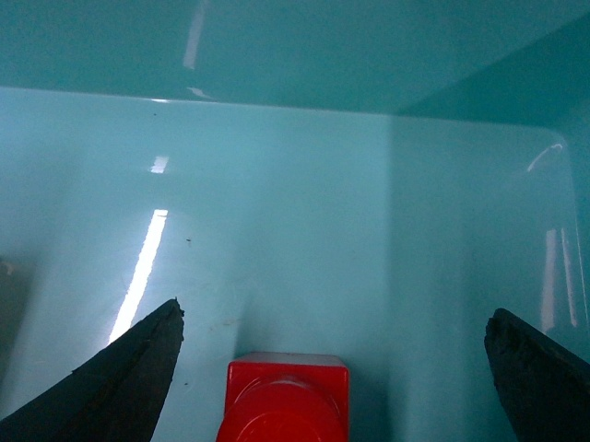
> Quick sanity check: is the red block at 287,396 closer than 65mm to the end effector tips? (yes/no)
Yes
